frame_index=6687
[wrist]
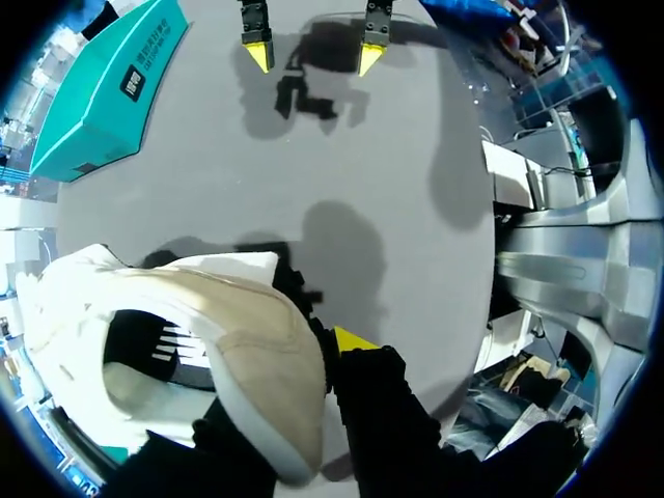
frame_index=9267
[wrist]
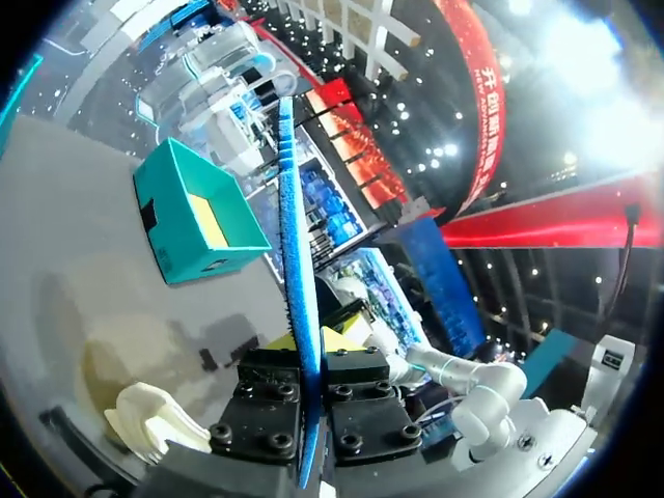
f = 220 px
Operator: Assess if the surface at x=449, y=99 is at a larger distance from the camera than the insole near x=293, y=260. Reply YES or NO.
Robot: YES
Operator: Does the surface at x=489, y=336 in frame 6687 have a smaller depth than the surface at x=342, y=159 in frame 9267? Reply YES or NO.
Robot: YES
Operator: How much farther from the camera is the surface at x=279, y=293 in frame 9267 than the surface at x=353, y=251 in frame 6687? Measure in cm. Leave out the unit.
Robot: 67.4
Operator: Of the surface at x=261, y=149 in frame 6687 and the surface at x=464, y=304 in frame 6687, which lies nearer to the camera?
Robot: surface at x=261, y=149 in frame 6687
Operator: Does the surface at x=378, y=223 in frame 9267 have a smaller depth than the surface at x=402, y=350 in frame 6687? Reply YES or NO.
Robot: NO
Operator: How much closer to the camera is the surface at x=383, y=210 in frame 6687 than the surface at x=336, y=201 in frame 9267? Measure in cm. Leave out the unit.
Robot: 600.2
